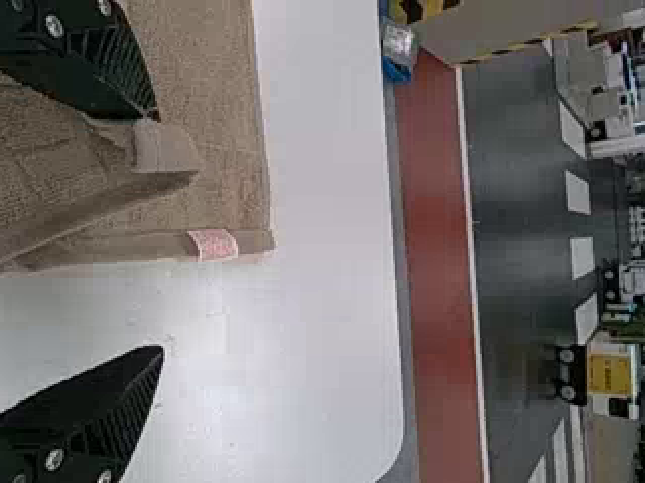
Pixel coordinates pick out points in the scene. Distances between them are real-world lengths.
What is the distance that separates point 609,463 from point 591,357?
3547 mm

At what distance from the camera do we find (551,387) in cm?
443.4

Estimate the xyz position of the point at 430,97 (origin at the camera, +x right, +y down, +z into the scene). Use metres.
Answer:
(0.640, -0.856, 2.574)

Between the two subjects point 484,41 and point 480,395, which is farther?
point 480,395

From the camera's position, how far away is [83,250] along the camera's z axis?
0.716 feet

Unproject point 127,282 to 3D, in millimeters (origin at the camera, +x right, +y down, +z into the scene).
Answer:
(-106, 23, 241)

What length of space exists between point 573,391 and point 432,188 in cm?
339.5

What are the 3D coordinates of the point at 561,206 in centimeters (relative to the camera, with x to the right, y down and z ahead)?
(299.5, -44.3, 539.1)

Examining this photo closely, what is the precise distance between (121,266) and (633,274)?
30.706ft

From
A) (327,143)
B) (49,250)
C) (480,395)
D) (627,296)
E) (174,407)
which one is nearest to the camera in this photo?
(49,250)

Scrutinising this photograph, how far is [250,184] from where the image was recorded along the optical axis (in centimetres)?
30.6

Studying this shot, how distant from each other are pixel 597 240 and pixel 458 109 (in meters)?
6.22

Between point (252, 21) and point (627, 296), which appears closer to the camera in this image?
point (252, 21)

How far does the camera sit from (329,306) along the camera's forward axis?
1.224 feet

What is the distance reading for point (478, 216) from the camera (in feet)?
10.14

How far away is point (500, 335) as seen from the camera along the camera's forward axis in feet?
10.91

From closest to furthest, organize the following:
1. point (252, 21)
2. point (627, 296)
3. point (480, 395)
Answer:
point (252, 21)
point (480, 395)
point (627, 296)

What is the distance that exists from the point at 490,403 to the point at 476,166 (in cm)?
169.8

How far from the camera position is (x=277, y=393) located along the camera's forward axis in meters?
0.32

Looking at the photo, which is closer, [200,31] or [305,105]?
[200,31]

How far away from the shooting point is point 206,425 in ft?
0.89

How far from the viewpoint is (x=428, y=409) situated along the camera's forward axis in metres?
2.35

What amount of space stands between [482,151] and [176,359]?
334.1cm
